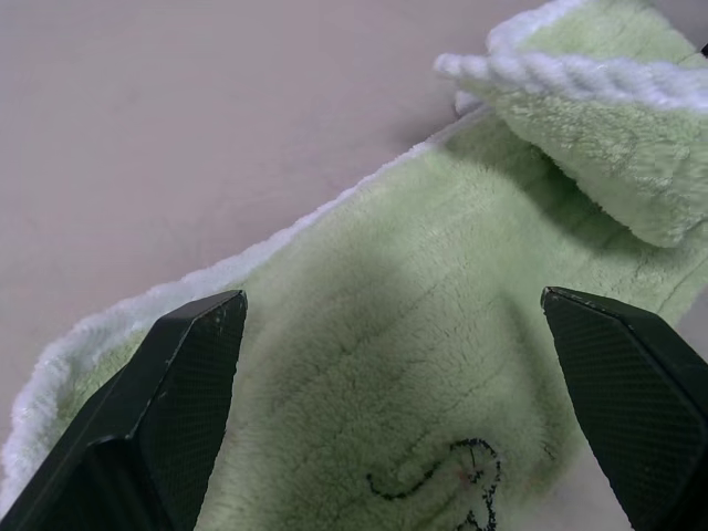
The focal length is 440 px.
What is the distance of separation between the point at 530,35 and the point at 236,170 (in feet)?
0.38

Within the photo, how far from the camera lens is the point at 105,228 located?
148 mm

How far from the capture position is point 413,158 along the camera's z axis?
0.15 metres

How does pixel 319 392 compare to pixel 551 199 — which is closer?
pixel 319 392

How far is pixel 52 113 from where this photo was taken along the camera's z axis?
0.596 feet

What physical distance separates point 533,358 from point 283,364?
66 millimetres

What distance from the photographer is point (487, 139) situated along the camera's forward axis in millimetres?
144

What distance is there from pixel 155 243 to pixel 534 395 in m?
0.12

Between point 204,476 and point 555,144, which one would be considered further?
point 555,144

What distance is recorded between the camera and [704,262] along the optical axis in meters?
0.14

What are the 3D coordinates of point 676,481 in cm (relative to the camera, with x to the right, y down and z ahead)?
(4.6, 3.1, 6.1)

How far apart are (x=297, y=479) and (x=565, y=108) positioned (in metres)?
0.11

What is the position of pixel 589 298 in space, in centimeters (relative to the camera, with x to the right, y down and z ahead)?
(5.0, 0.6, 9.1)

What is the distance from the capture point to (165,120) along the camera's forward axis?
0.608ft

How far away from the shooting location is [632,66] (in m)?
0.10

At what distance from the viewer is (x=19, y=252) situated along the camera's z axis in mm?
140

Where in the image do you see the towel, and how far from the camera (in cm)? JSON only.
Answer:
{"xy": [420, 333], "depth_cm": 11.4}

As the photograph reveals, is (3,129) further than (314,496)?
Yes
